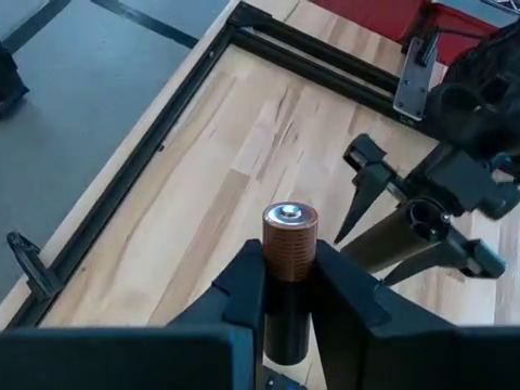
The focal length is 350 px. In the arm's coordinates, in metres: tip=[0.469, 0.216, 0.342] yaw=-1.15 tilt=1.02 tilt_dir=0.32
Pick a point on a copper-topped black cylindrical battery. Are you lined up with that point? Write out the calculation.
Copper-topped black cylindrical battery: pixel (290, 218)
Going straight down, the gripper lands at: (288, 258)
Gap right in the picture ~ -0.006 m
Gap up in the picture ~ -0.003 m
Picture right, in the arm's axes = (cos(yaw), sin(yaw)) = (cos(-1.15), sin(-1.15)) = (0.408, -0.913)
Picture up, in the arm's axes = (-sin(yaw), cos(yaw)) = (0.913, 0.408)
Move = gap right * picture right + gap up * picture up = -0.006 * (0.408, -0.913) + (-0.003) * (0.913, 0.408) = (-0.005, 0.004) m
Goal = tip + move = (0.469, 0.216) + (-0.005, 0.004) = (0.464, 0.220) m
Distance to move = sqrt((-0.005)**2 + 0.004**2) = 0.006 m
Lined up (within 0.02 m)? 0.006 < 0.02, so yes
